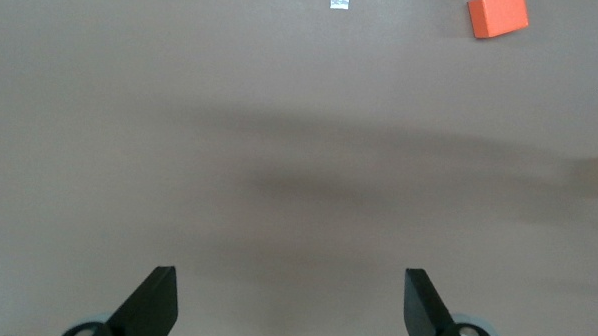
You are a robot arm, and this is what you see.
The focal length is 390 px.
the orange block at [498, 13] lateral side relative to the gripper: right
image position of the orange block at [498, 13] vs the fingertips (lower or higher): higher
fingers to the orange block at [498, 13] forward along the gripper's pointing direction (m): 0.31
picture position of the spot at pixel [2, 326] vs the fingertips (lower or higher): lower
